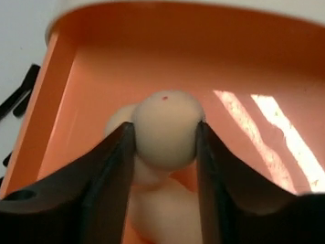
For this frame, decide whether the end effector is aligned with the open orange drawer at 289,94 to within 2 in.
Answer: no
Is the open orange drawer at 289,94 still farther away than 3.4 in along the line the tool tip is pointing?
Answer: no
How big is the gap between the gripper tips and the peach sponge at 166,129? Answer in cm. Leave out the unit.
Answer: 0.9
